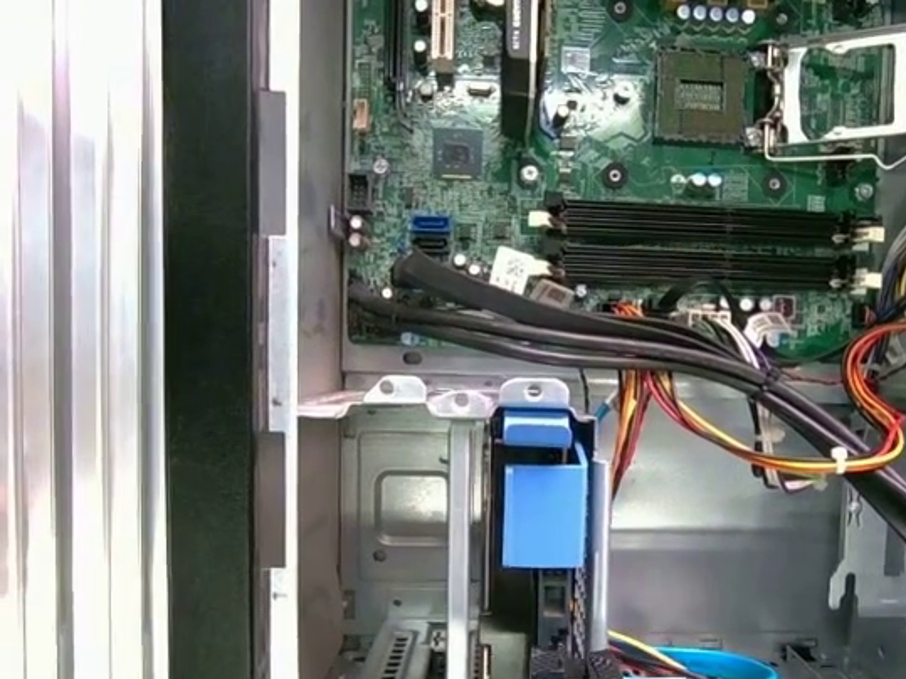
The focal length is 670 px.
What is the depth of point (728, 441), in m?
0.240
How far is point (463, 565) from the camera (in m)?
0.171
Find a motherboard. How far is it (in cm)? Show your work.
Position in the image: (558, 147)
Endpoints: (349, 161), (874, 179)
Apparent size = √((874 − 349)² + (179 − 161)²) = 525 px
Real size ≈ 24.1 cm
Depth = focal length × real size / apparent size = 670 × 24.1 / 525 = 30.8 cm
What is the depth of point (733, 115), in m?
0.301
